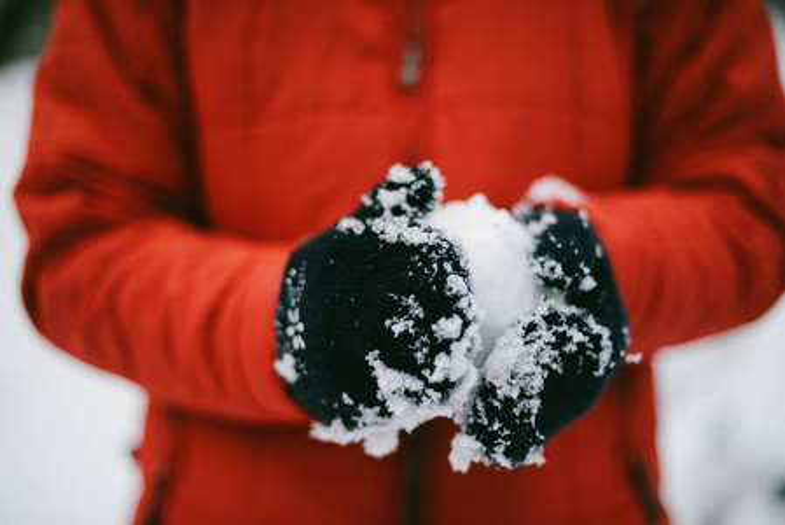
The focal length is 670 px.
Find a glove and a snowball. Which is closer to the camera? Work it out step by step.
Glove: at (378, 317), depth ~ 31.5 cm
Snowball: at (492, 263), depth ~ 35.0 cm
Compare the depths: 31.5 < 35.0
Answer: glove
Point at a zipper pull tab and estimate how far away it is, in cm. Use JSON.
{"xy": [411, 65], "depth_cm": 43.2}
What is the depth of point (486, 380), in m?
0.329
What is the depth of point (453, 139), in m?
0.437
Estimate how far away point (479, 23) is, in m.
0.441
